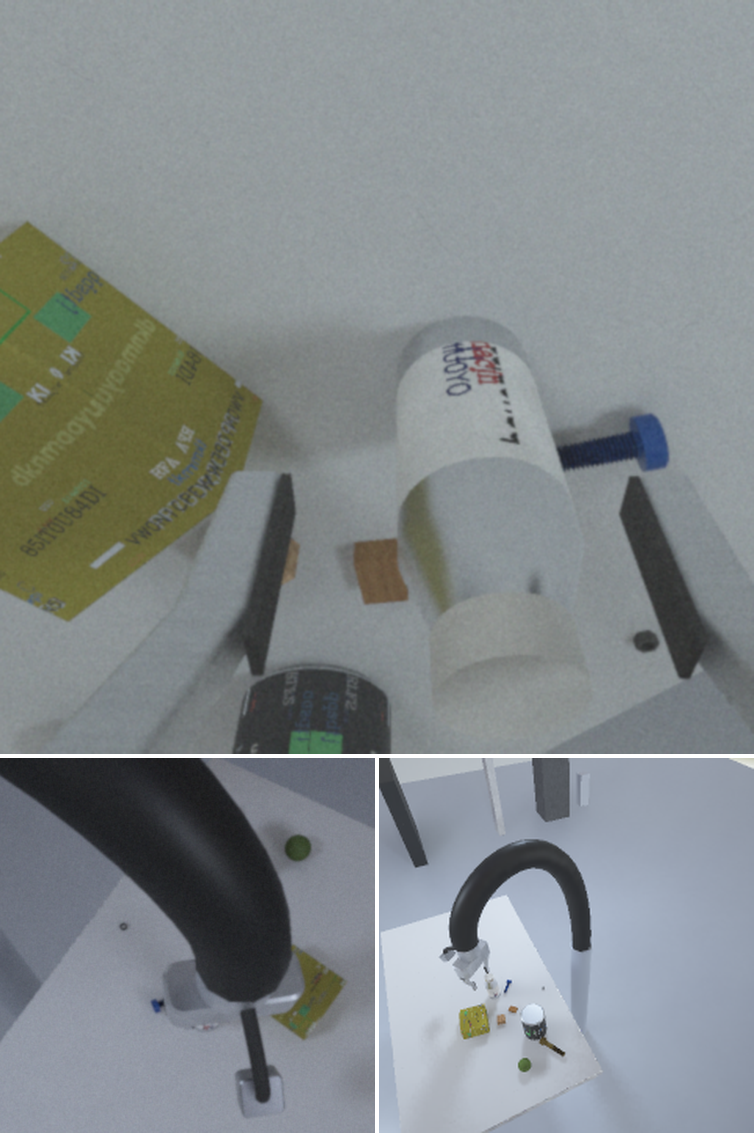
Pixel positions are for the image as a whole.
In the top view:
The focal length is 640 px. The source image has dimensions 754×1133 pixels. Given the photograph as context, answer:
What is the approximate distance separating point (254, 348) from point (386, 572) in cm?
10.6

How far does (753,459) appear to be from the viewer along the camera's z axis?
22.6cm

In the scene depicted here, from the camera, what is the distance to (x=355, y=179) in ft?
0.56

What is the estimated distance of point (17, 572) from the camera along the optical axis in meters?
0.20

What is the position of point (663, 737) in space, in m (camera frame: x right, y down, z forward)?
(0.831, 1.045, 1.808)

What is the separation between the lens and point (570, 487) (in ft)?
0.77

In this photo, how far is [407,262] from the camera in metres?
0.18

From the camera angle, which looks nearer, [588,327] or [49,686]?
[588,327]

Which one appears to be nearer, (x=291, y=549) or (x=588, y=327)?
(x=588, y=327)

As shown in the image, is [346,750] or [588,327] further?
[346,750]

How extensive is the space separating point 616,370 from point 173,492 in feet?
0.46

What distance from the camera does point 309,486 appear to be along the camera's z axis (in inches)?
9.37

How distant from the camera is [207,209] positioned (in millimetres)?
178

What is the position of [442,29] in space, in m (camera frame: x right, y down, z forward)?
(0.016, -0.083, 0.151)

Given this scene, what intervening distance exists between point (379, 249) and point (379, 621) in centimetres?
17.9

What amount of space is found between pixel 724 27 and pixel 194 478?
0.573 ft

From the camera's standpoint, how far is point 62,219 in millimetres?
181
